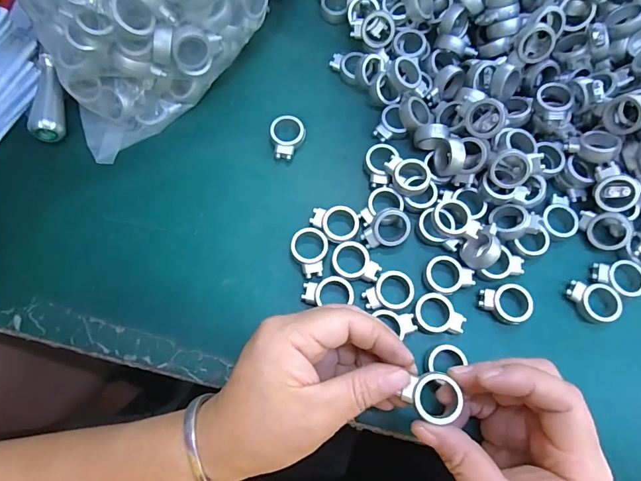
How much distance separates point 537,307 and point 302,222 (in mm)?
173

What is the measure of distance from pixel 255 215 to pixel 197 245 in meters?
0.045

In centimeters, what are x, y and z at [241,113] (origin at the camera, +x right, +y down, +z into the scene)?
(-6.2, -9.9, 31.4)

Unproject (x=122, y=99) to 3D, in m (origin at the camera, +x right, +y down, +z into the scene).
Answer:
(-0.140, -0.099, 0.284)

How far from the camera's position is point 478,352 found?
266 millimetres

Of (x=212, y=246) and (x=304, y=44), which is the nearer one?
(x=212, y=246)

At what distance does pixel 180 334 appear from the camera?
266 millimetres

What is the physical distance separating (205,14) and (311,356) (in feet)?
0.713

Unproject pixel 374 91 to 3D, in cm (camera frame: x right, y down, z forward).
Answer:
(4.1, -11.3, 30.6)

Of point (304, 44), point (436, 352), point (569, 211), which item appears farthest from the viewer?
point (304, 44)

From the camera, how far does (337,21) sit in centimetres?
33.8

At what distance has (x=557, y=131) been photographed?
11.45 inches

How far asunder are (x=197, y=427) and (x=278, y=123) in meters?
0.210

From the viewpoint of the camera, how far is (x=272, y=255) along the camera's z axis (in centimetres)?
27.9

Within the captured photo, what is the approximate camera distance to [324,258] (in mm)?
277

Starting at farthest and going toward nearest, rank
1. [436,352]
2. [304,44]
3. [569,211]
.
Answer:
[304,44]
[569,211]
[436,352]

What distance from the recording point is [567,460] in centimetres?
18.3

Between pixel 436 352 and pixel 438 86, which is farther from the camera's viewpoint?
pixel 438 86

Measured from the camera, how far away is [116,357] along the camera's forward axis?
260 millimetres

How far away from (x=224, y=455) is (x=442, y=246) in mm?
188

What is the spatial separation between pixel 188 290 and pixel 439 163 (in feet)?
0.652

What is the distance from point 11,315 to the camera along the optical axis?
0.869 feet

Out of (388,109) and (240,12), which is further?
(388,109)
